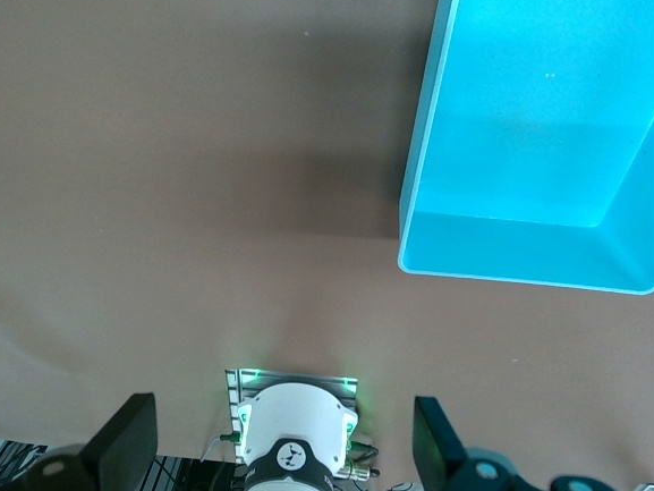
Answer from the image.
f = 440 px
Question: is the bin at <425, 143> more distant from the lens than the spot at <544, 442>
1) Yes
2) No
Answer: 2

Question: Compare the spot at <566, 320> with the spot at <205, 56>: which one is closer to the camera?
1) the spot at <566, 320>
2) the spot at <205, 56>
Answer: 2

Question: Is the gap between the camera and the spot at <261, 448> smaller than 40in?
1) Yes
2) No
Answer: 1

